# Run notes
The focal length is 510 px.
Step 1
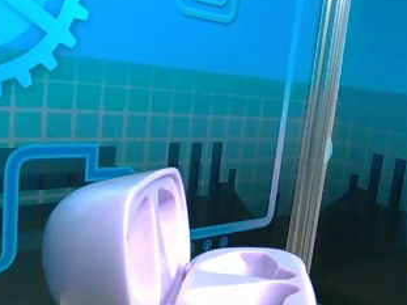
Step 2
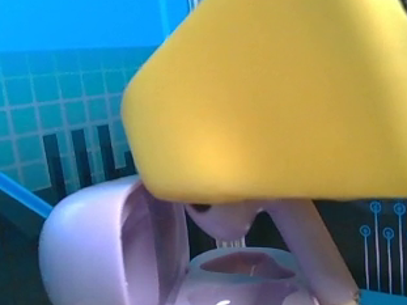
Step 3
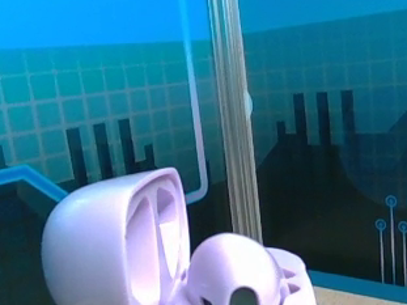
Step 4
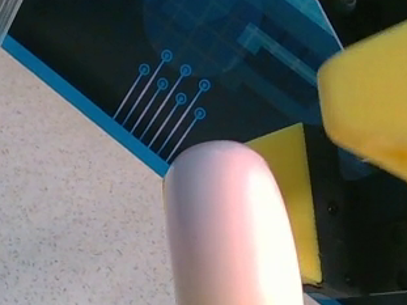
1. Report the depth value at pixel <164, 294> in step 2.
About 2.8 in.
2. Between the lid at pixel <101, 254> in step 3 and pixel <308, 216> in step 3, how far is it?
About 32.3 in.
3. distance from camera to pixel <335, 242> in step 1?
About 36.6 in.
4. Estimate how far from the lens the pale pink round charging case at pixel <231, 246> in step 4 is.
About 3.1 in.
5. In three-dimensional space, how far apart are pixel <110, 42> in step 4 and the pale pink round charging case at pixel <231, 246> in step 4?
About 30.0 in.
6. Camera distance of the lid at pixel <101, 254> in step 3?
About 2.6 in.
